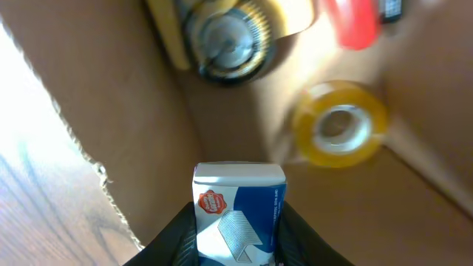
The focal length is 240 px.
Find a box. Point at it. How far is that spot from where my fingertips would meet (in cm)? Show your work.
Where the fingertips would meet: at (233, 220), depth ≈ 9.5 cm
Box: at (239, 189), depth ≈ 7.4 cm
Ahead = object depth − fingertip depth = 7.4 − 9.5 = -2.1 cm
Right of the fingertips ≈ 0.2 cm
Down from the fingertips ≈ -1.7 cm
Distance = √(ahead² + right² + down²) = √((-2.1)² + 0.2² + (-1.7)²) = 2.7 cm
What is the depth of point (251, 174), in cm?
7.6
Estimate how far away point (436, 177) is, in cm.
12.9
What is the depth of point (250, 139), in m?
0.171
